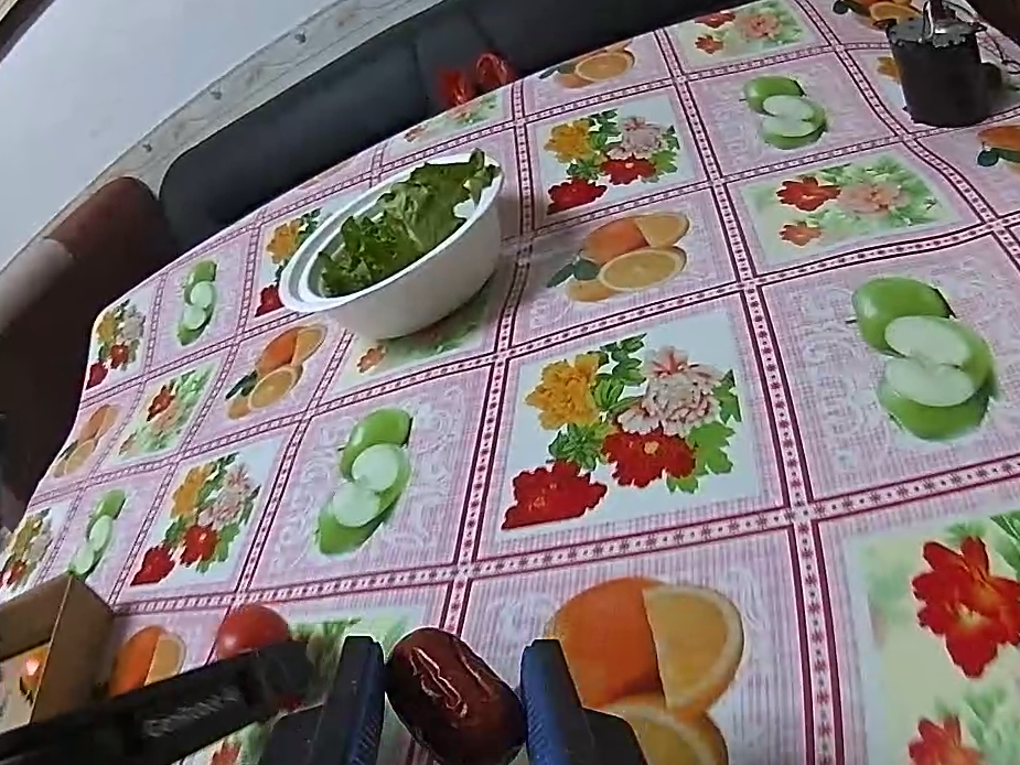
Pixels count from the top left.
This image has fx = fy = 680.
**In this image, which is closer: the bowl or the dark red date? Tell me briefly.**
The dark red date sits closer.

